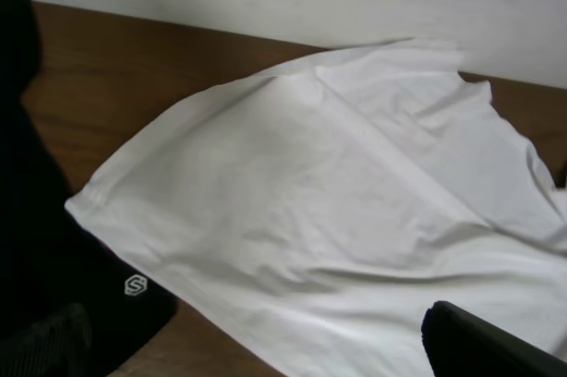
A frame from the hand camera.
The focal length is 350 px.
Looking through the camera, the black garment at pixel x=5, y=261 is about twenty-seven centimetres away.
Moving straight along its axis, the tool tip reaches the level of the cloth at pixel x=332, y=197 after twenty-six centimetres.
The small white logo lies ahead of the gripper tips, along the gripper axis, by sixteen centimetres.
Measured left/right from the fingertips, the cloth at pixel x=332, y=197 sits eight centimetres right.
